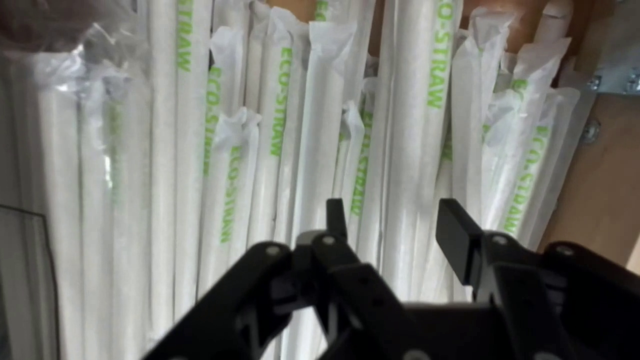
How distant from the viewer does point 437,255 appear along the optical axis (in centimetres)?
20.0

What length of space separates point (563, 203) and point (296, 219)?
0.445 feet

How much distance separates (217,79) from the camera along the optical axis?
0.578ft

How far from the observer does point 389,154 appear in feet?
0.597

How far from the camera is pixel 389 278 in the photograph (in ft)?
0.639

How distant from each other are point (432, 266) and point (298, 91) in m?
0.119

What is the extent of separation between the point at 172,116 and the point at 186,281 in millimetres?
92

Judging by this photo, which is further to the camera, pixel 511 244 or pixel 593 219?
pixel 593 219

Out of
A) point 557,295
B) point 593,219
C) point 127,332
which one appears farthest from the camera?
point 127,332

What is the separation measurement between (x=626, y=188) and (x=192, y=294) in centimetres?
21.4

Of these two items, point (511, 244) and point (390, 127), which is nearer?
point (511, 244)

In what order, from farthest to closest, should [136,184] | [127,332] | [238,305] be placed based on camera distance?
[127,332], [136,184], [238,305]

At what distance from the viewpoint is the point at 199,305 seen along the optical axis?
0.094m

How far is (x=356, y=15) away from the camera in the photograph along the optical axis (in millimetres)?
176

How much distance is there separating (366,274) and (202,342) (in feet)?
0.145

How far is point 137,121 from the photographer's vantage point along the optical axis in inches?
6.80

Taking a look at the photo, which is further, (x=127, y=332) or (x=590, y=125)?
(x=127, y=332)

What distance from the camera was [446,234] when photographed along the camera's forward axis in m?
0.158

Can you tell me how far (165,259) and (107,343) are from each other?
6.1 cm

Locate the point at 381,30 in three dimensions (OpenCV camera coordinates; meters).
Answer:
(0.029, -0.075, 0.181)

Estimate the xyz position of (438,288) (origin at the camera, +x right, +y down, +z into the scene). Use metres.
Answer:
(0.065, 0.060, 0.205)

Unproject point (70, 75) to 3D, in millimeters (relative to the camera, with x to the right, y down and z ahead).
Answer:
(-106, -44, 154)

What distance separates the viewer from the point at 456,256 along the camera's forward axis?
0.146 m
